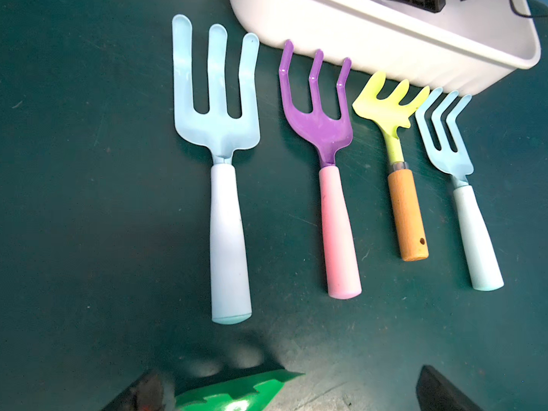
Estimate the true distance between point 502,295 and point 154,216. I need it in centimeters.
34.4 cm.

Point 213,58 vs point 425,64, which is nearer the lens?
Point 213,58.

How much further from the camera does point 495,252 appear to be than point 154,216? I need it in centimeters.
8.7 cm.

Compute the norm of the vector from point 495,252 to point 213,58. I need it in centimeters.
33.9 cm.

What's the distance from my viewpoint to point 203,15? I need it in centimeters.
23.5 cm.

